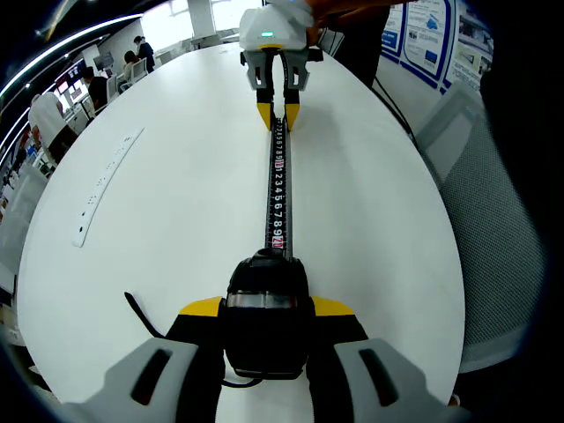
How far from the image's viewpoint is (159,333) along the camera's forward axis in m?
0.130

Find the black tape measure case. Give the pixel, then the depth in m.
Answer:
(266, 308), 0.076 m

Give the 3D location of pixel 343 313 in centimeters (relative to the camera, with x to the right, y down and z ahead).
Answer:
(3.5, 5.0, 8.0)

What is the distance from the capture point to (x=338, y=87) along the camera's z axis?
0.380 m

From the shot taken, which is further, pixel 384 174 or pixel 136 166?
pixel 136 166

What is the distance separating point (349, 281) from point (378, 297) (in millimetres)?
36

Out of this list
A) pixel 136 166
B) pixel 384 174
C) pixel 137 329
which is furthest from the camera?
pixel 136 166

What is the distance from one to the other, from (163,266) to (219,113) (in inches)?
11.39

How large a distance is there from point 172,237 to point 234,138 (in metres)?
0.170

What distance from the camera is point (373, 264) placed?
0.163 metres

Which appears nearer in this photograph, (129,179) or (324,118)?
(129,179)

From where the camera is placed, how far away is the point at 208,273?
0.164 m

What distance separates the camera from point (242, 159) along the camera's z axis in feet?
0.780

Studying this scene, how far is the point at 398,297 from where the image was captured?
0.470 ft

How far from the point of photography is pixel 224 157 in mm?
242

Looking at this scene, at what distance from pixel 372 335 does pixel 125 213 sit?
33.0cm

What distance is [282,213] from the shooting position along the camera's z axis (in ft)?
0.608

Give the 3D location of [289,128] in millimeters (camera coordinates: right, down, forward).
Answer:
(23, -130, 259)
